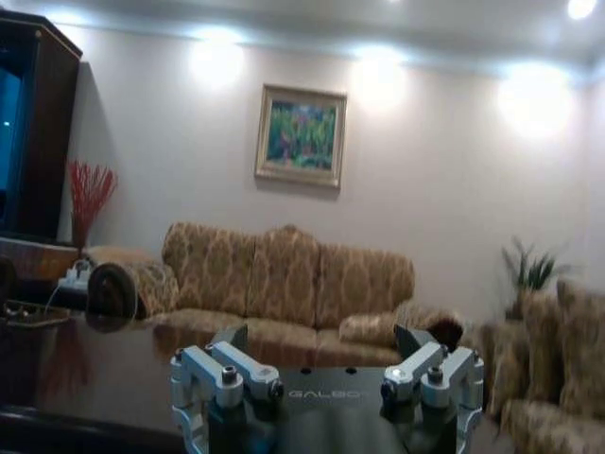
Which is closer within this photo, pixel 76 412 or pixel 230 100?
pixel 76 412

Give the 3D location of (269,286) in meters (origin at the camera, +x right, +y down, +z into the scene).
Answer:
(-0.283, 0.331, 2.444)

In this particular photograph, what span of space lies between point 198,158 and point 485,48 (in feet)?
9.307

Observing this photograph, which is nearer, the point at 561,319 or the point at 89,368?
the point at 89,368

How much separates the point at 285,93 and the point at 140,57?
146.2 cm

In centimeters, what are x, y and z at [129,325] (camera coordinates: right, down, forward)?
(-79.6, 32.3, 137.5)

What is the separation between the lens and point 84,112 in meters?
2.940

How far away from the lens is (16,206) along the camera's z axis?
2.472m

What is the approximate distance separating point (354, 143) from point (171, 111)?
1764 mm

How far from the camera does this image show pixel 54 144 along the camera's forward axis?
275.1 centimetres

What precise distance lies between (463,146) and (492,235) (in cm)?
66.9

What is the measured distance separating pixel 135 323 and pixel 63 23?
2904 mm

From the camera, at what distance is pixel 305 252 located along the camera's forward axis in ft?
8.270

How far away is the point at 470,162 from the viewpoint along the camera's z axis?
283.4 centimetres

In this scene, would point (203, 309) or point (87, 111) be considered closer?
point (203, 309)

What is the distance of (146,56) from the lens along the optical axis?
2980mm

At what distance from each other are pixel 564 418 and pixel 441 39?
261.9cm

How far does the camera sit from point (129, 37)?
2.998 metres

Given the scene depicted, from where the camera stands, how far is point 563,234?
2.767 metres

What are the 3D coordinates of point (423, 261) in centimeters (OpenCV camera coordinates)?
(107.3, 21.0, 277.1)

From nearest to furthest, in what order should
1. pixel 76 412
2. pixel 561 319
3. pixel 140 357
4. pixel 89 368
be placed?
pixel 76 412 → pixel 89 368 → pixel 140 357 → pixel 561 319

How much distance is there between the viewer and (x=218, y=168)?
2.883 metres

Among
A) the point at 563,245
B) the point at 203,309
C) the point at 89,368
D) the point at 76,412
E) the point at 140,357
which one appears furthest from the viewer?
the point at 563,245
